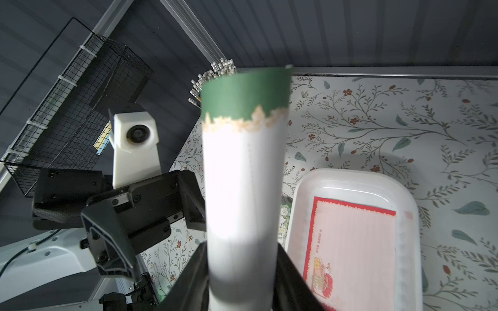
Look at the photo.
**The red-bordered stationery paper sheet at <350, 263> - up or down from the gripper's centerline in the wrist image? Reply in plain English.**
To line up on the red-bordered stationery paper sheet at <350, 263>, the camera view shows the gripper should go down.

**I need the approach-axis distance from the fingertips to the red-bordered stationery paper sheet at <350, 263>. Reply in plain English.**
Depth-wise, along the approach, the red-bordered stationery paper sheet at <350, 263> lies in front of the fingers by 4.7 inches.

**I'm aiming for the red-bordered stationery paper sheet at <350, 263>: left or right from here? Reply in plain English.**
Compared with the jaws, the red-bordered stationery paper sheet at <350, 263> is off to the right.

